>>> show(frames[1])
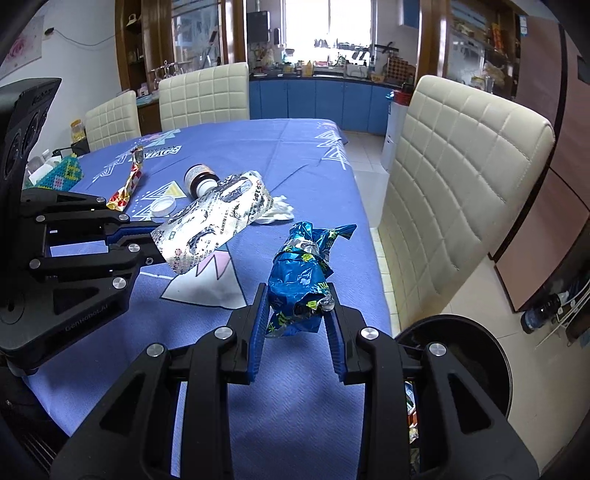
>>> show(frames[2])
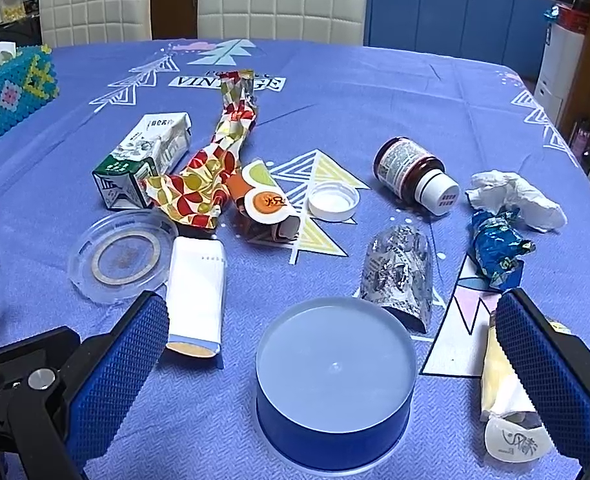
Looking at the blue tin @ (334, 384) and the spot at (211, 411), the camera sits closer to the blue tin @ (334, 384).
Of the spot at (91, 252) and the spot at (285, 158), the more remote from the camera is the spot at (285, 158).
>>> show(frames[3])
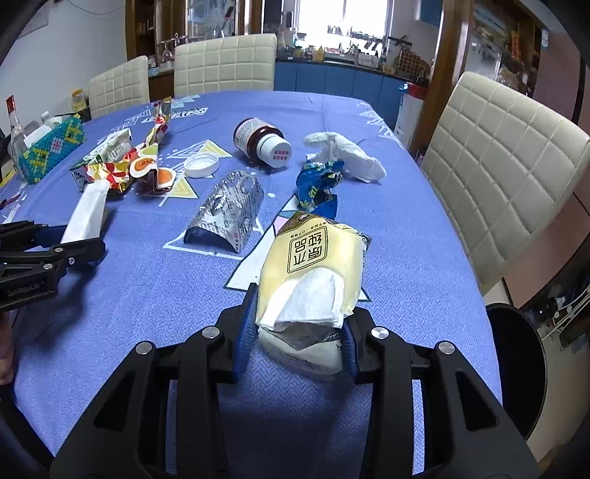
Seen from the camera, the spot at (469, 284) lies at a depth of 14.8 centimeters.
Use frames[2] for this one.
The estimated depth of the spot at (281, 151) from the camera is 38.6 centimeters.
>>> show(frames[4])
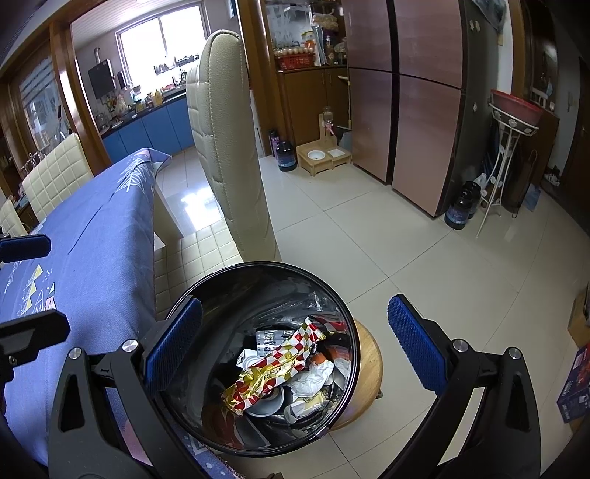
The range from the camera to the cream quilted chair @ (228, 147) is 24.4 centimeters.
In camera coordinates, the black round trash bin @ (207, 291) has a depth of 26.9 centimeters.
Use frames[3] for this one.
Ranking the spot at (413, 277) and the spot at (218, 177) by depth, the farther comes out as the spot at (218, 177).
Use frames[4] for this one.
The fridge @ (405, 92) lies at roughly 93.7 centimeters from the camera.
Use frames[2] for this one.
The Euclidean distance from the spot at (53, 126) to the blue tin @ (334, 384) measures 48.1 centimeters.
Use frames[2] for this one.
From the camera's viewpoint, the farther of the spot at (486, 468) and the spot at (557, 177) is the spot at (557, 177).
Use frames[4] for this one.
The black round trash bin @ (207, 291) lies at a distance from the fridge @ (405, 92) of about 129.3 centimeters.
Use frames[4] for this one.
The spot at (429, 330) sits 7.2 centimeters from the camera.
